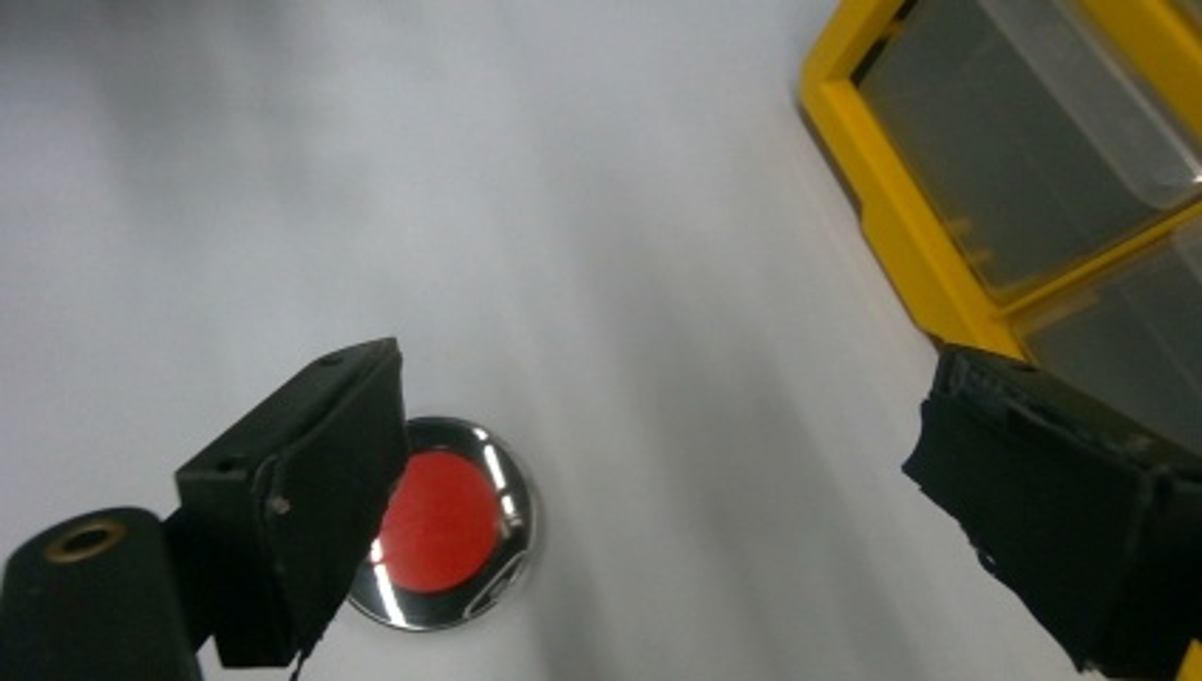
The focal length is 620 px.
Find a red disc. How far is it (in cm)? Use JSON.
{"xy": [440, 520], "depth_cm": 18.4}
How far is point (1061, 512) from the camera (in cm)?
6.9
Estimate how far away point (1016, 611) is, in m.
0.218
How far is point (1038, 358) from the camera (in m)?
0.224
